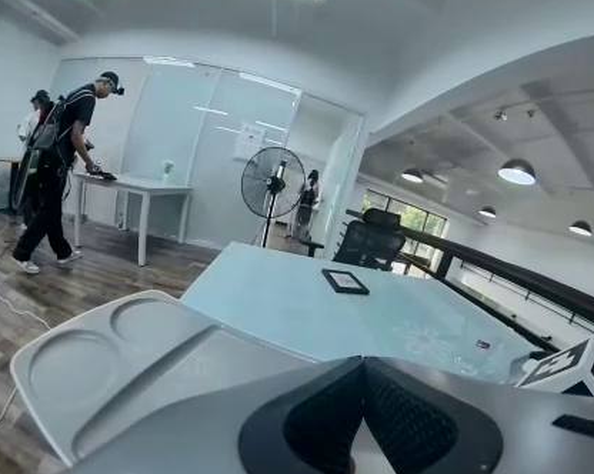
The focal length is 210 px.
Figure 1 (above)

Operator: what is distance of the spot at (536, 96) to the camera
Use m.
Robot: 1.62
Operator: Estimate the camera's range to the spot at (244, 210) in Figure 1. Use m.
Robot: 3.20
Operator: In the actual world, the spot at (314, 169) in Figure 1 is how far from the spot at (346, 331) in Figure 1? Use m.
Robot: 4.29
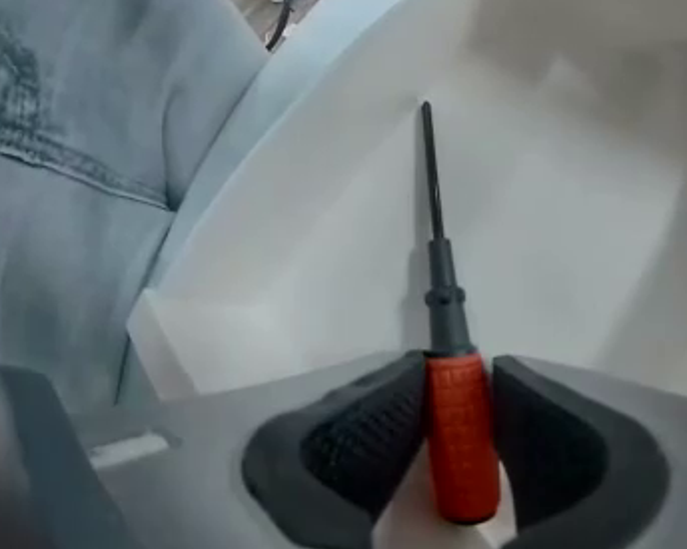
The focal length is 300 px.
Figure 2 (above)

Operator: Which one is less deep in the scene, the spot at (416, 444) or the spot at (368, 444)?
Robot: spot at (368, 444)
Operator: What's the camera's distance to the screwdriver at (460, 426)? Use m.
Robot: 0.11
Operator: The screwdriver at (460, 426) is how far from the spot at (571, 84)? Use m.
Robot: 0.17
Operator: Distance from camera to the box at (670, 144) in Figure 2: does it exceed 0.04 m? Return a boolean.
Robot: True
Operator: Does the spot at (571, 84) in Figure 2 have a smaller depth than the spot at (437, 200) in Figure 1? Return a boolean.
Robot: True
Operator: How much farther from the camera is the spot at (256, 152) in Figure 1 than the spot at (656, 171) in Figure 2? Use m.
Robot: 2.98
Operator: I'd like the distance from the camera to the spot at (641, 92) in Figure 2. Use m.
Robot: 0.08
